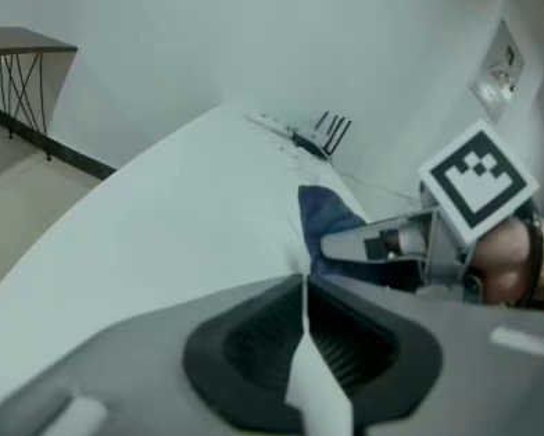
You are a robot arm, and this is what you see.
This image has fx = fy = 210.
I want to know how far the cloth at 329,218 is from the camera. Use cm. 22.2 cm
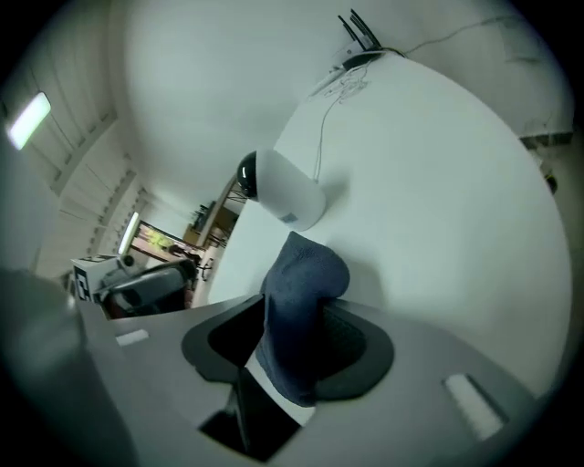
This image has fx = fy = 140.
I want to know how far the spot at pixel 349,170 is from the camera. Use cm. 16.9 cm
